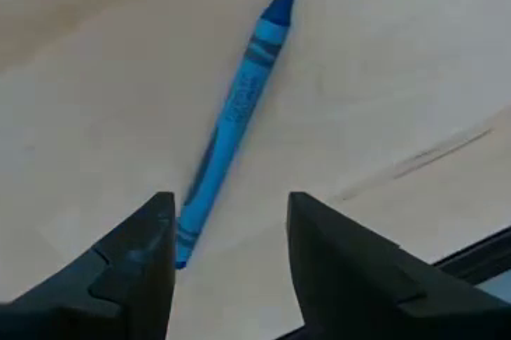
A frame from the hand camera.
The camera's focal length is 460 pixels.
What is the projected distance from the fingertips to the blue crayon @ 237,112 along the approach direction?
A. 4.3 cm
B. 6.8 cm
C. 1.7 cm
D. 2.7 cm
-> D
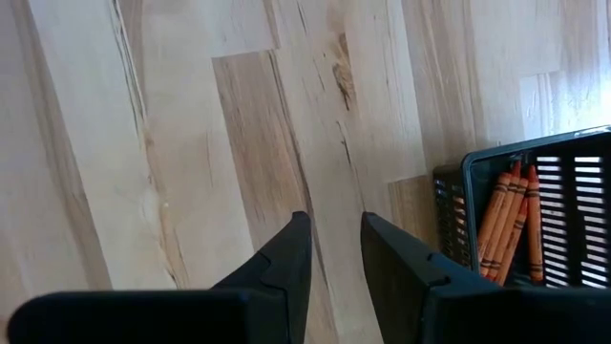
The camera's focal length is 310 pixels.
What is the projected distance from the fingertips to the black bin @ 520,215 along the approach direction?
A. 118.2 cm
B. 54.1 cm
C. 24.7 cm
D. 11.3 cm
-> D
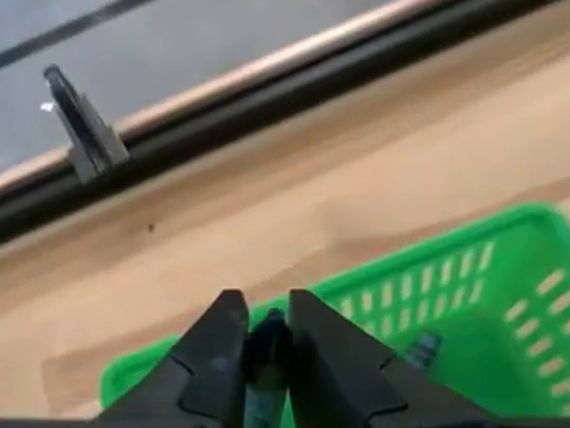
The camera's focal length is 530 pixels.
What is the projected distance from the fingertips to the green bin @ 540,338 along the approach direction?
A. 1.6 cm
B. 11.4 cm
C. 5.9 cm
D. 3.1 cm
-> C
